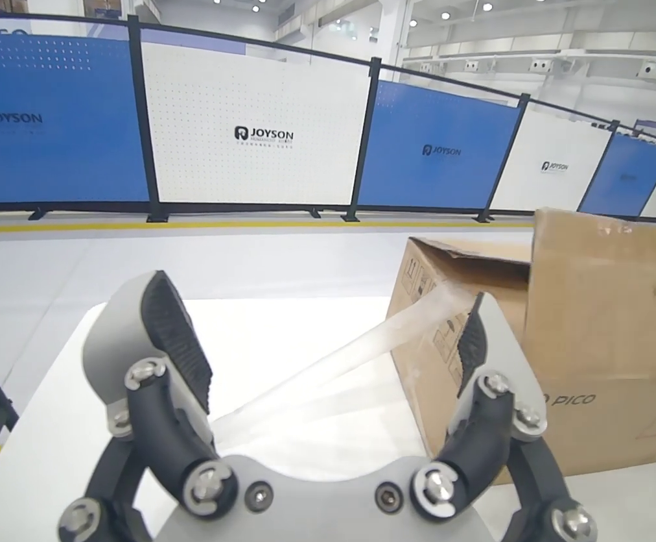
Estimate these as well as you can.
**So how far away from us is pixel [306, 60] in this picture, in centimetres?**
Seen from the camera, pixel [306, 60] lies at a depth of 195.8 centimetres.

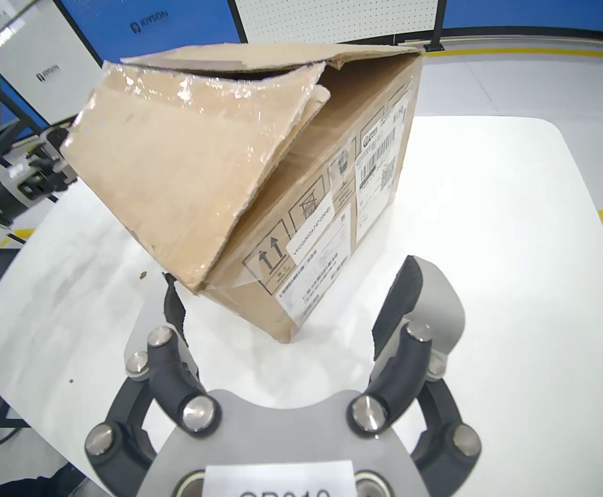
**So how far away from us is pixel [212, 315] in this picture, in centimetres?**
Seen from the camera, pixel [212, 315] lies at a depth of 28.4 centimetres.

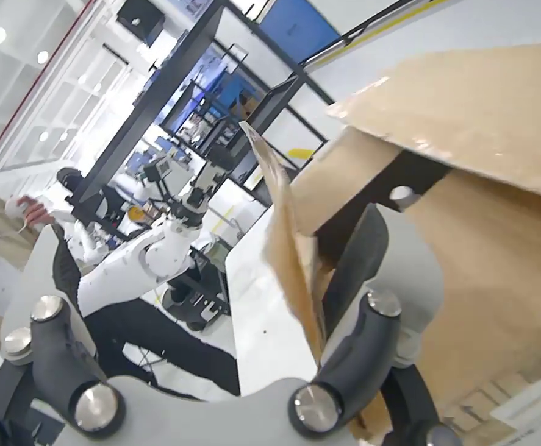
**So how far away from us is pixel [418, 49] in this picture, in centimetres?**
Seen from the camera, pixel [418, 49] lies at a depth of 203.2 centimetres.

